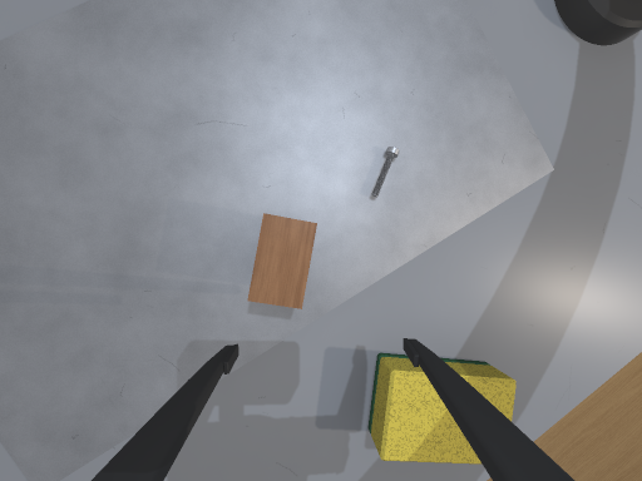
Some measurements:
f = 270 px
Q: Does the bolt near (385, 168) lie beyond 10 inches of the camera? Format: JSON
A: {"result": false}
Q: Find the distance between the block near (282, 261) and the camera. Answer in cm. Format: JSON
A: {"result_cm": 15}
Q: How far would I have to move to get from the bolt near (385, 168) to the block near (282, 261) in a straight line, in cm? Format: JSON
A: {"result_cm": 10}
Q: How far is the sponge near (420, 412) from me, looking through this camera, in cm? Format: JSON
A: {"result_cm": 18}
